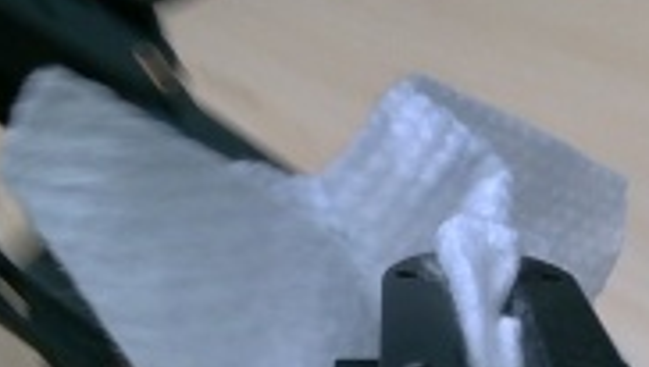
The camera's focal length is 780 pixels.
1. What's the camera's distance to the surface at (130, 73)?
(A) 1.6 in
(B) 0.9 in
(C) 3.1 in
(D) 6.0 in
D
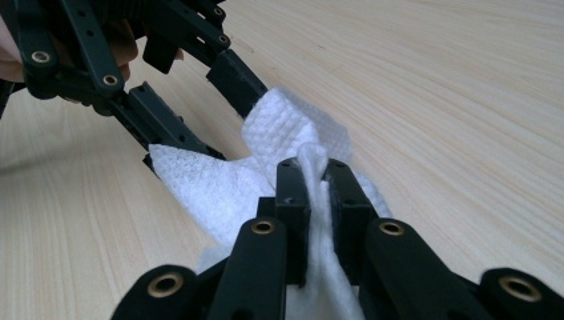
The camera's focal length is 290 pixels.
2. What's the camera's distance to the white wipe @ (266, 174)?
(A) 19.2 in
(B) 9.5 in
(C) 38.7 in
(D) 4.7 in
D
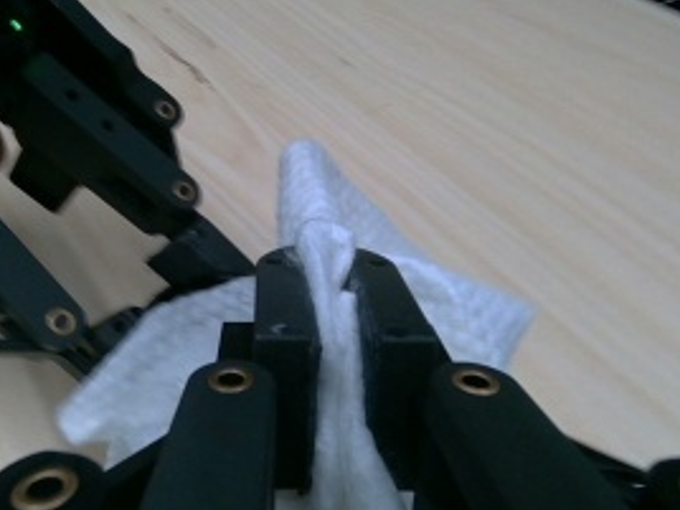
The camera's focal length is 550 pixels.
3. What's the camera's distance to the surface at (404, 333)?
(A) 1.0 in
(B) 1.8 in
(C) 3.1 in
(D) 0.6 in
C
